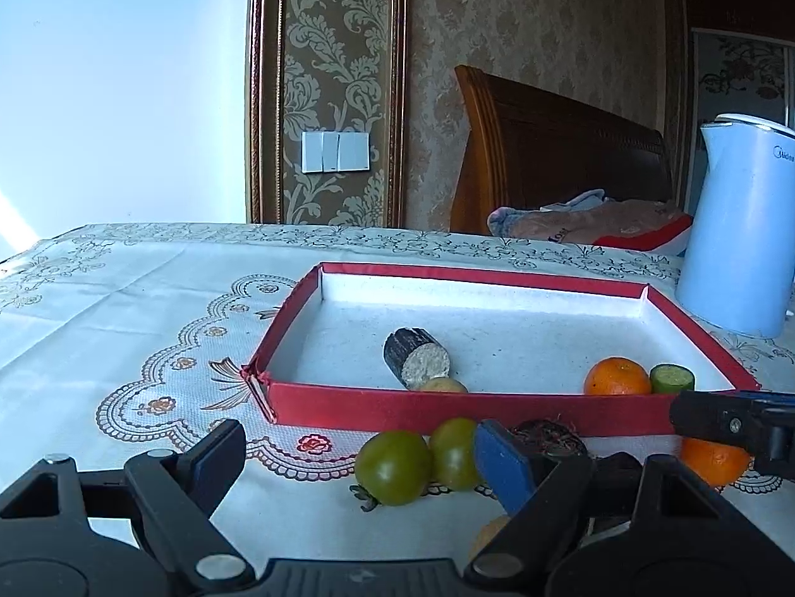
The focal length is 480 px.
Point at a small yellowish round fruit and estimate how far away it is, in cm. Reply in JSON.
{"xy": [437, 385], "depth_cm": 25.2}
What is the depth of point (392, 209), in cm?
115.5
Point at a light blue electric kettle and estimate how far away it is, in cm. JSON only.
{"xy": [743, 265], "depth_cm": 37.4}
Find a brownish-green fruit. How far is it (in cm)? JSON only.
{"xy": [395, 460], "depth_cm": 19.4}
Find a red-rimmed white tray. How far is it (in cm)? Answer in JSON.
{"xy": [522, 339], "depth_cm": 35.4}
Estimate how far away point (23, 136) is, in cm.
66.9
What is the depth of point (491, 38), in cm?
124.4
